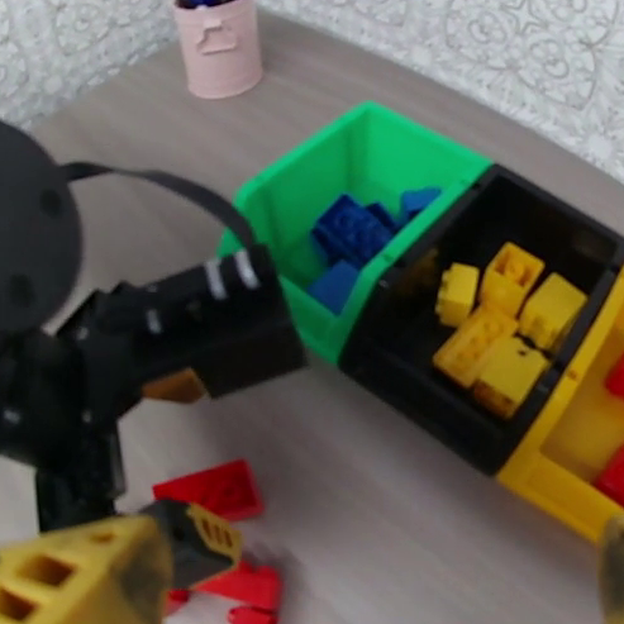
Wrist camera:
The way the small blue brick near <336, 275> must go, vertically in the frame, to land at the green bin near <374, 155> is up.
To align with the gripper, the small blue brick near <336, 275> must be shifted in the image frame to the right.
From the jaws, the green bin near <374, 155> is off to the left as seen in the photo.
